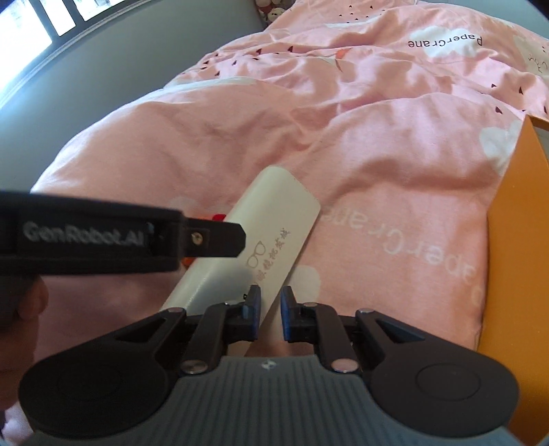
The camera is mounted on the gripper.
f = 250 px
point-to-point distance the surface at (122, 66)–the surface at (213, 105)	1.190 m.
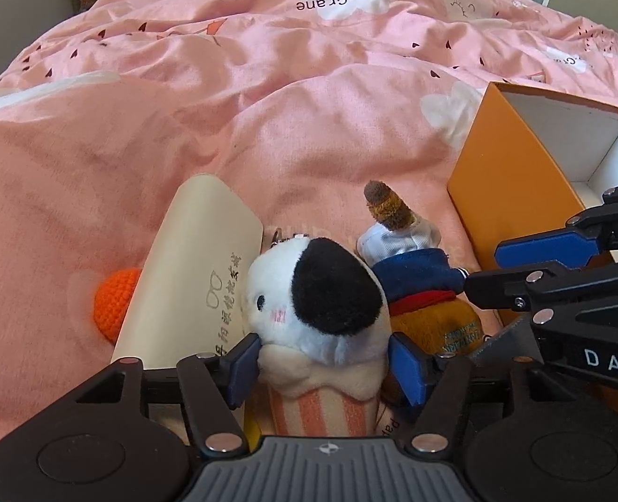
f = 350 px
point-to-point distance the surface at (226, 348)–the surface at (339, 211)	0.130 m.
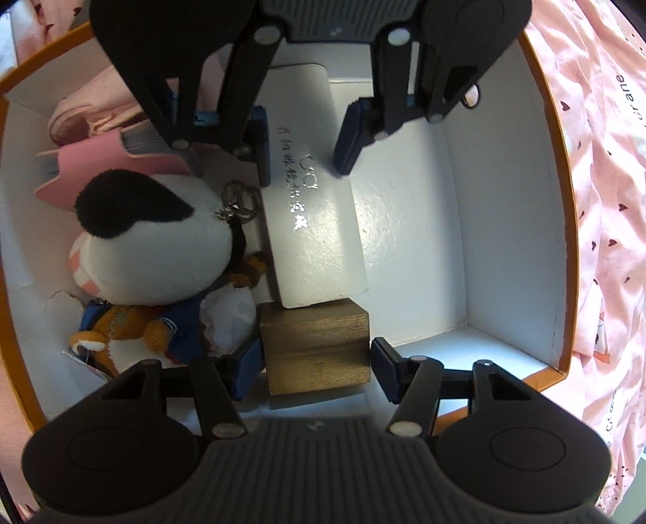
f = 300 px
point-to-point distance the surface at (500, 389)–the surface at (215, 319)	0.139 m.
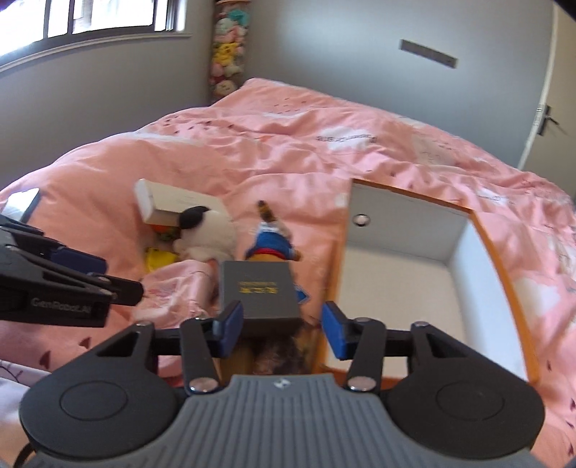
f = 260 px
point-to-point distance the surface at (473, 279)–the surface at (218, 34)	2.225 m.
